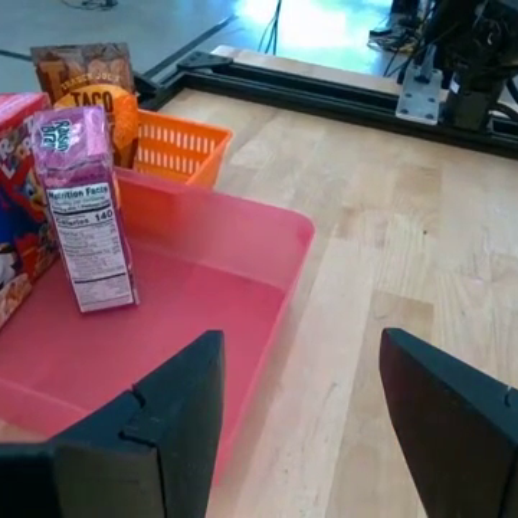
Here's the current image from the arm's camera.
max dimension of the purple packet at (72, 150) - 12.7 cm.
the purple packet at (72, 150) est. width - 3.6 cm.
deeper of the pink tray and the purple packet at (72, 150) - The pink tray.
